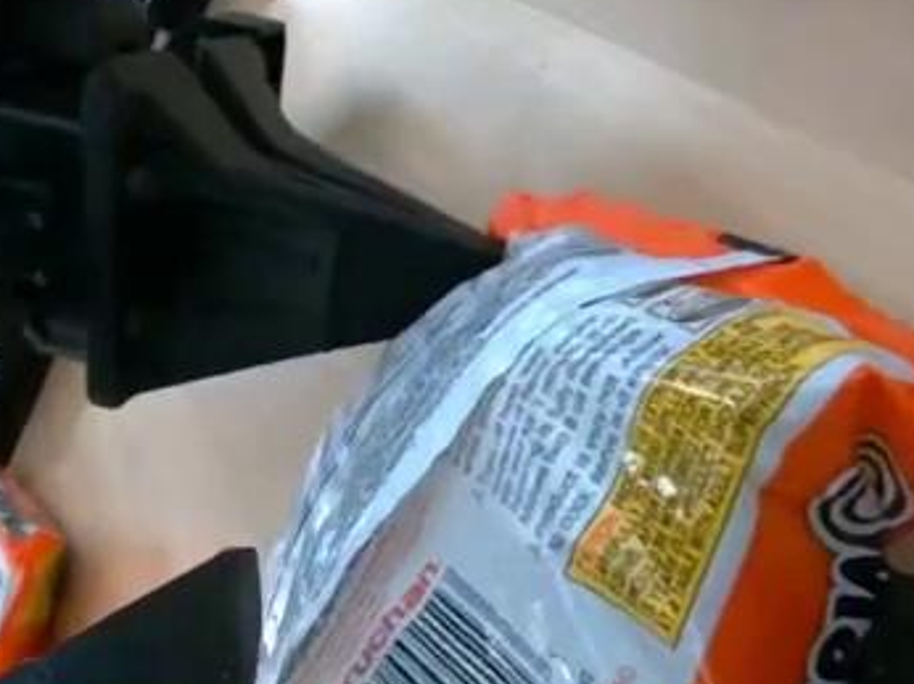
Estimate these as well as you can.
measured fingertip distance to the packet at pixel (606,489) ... 2 cm
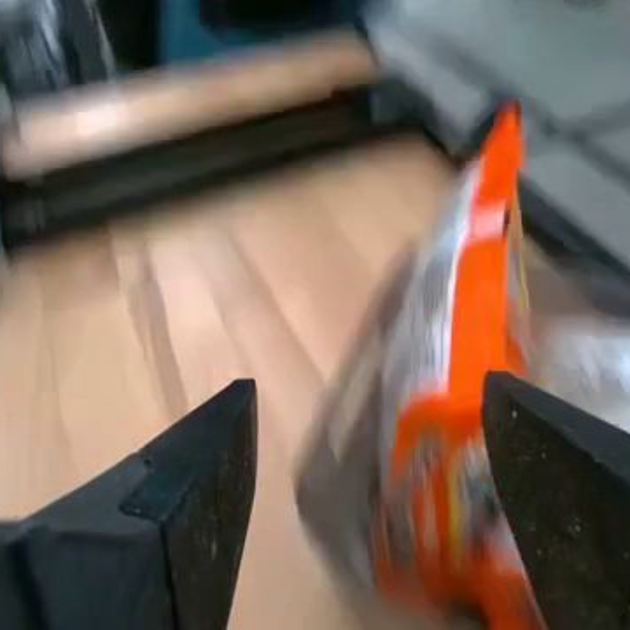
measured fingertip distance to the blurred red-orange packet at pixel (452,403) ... 3 cm
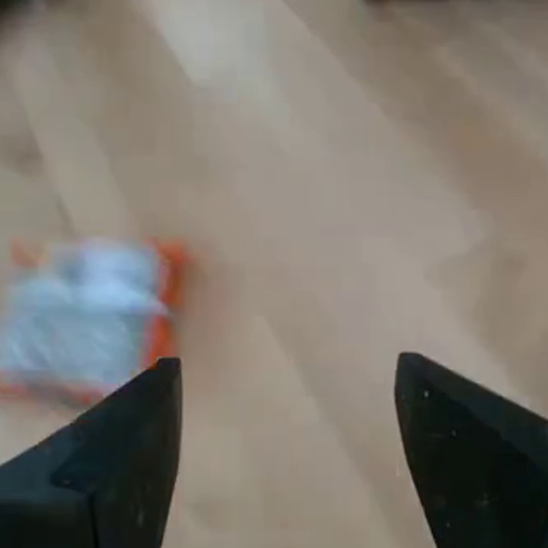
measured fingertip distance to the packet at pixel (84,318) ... 25 cm
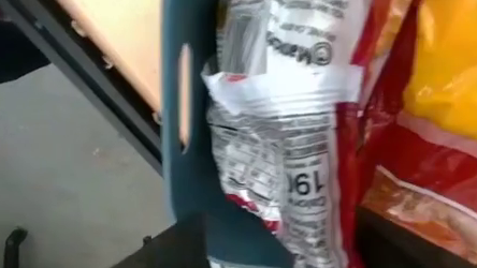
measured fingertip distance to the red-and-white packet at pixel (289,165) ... 4 cm
